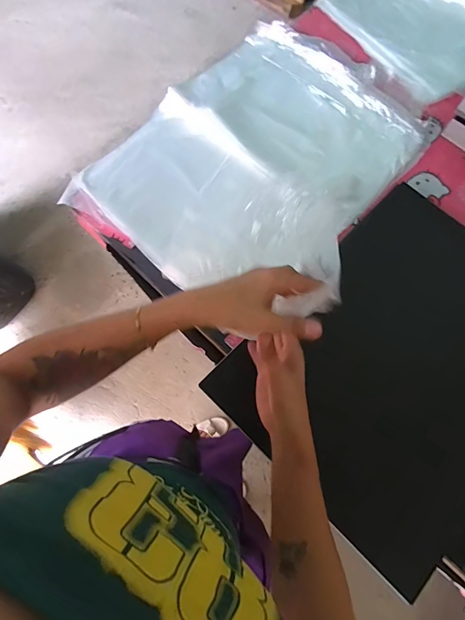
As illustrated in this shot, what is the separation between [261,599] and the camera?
25.7 cm

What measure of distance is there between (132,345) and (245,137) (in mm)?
511

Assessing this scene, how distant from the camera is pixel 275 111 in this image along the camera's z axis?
73.8 cm

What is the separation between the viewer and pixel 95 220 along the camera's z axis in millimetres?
664

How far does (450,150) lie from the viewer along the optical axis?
0.735 m

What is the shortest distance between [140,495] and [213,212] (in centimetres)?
45.6

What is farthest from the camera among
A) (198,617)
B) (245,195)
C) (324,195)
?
(245,195)

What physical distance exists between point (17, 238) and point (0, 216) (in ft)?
0.455

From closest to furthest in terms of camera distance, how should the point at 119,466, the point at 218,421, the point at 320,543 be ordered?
the point at 119,466
the point at 320,543
the point at 218,421

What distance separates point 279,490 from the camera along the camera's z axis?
40.8cm

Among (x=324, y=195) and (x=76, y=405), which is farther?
(x=76, y=405)

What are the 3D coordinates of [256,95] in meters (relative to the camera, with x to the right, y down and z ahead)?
(0.050, -0.447, 0.750)

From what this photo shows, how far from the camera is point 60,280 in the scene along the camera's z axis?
5.262 ft

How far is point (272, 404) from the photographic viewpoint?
41.6 cm

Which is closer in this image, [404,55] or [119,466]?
[119,466]

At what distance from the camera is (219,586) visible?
0.239 m

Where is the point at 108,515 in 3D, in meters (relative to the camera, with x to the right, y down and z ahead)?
(-0.078, 0.130, 0.227)

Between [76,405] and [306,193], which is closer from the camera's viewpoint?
[306,193]

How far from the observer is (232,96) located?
74.2cm

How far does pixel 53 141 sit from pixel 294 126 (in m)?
1.682

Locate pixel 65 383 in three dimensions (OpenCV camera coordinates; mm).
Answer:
(-175, 76, 376)

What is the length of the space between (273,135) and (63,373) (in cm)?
59.4

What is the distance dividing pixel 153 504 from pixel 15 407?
0.193m
